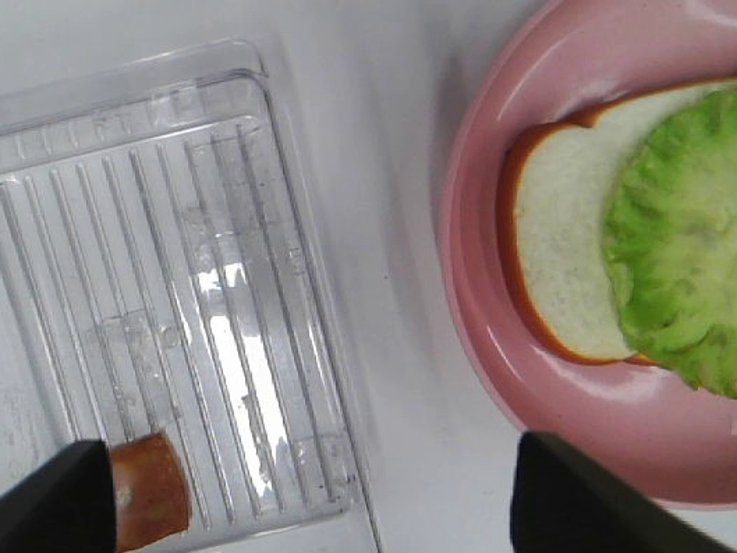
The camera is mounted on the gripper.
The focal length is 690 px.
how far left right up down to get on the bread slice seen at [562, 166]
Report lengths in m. Right: 0.095 metres / up: 0.029 metres.
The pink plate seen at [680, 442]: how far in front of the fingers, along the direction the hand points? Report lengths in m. 0.142 metres.
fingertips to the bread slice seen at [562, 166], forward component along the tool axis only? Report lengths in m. 0.154 metres.
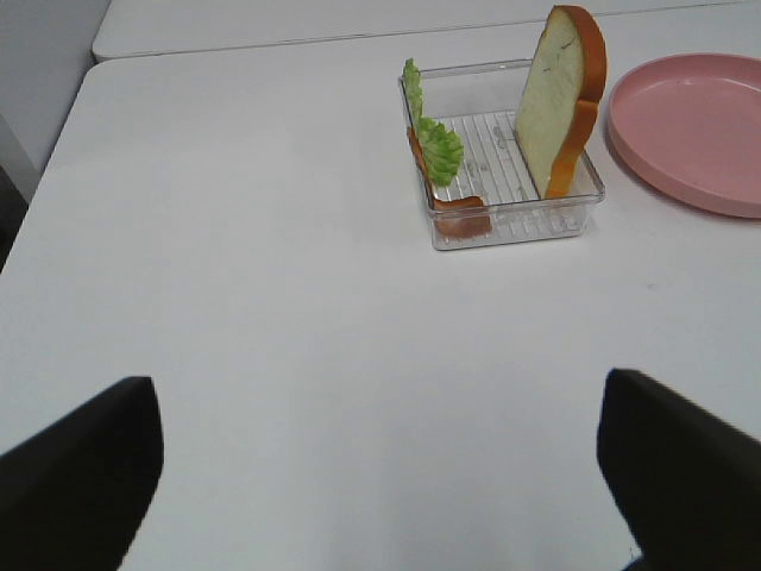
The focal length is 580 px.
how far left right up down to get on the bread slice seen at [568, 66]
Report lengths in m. Right: 0.145 metres / up: 0.051 metres.
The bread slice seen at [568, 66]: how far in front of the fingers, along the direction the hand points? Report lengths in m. 0.353 metres.
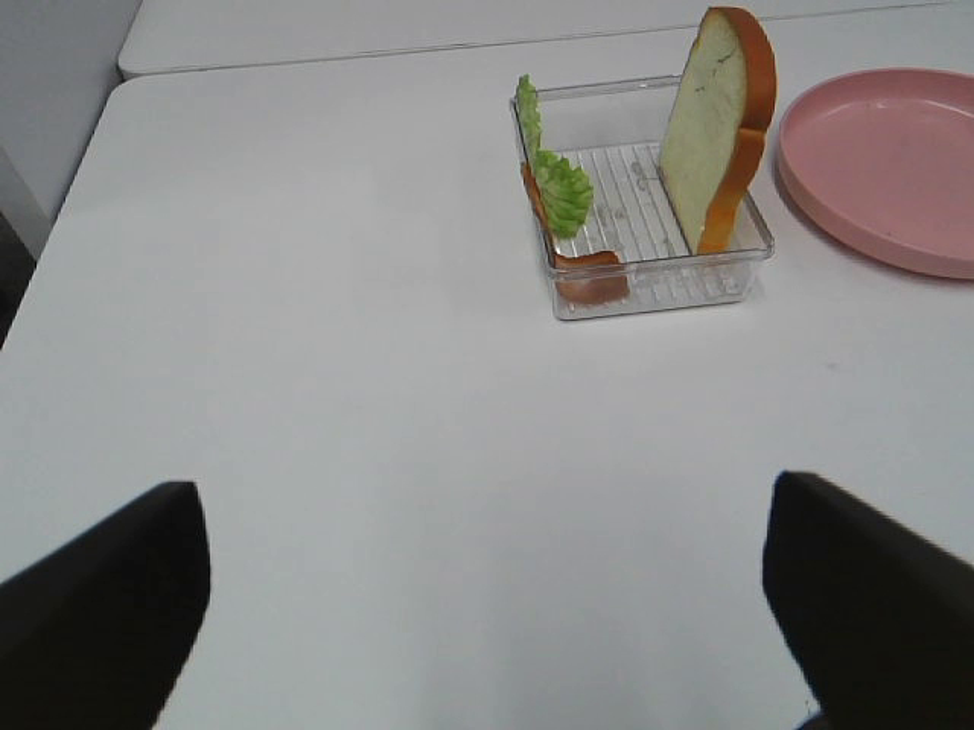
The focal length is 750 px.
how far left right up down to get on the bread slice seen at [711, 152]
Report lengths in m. Right: 0.145 metres / up: 0.011 metres.
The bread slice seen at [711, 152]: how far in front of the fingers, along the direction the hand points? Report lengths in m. 0.367 metres.
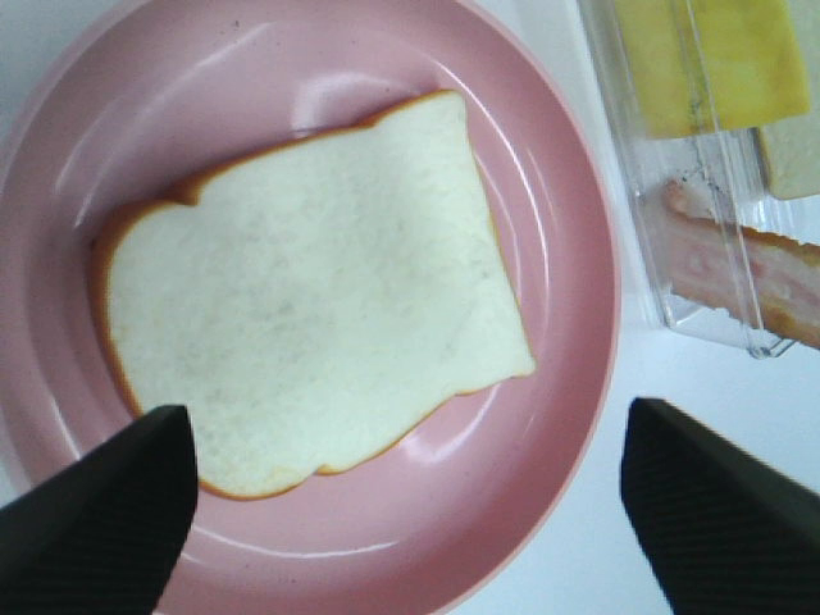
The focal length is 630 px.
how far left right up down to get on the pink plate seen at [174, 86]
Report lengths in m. Left: 0.065 metres / up: 0.059 metres.
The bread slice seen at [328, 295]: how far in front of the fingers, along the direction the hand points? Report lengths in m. 0.074 metres.
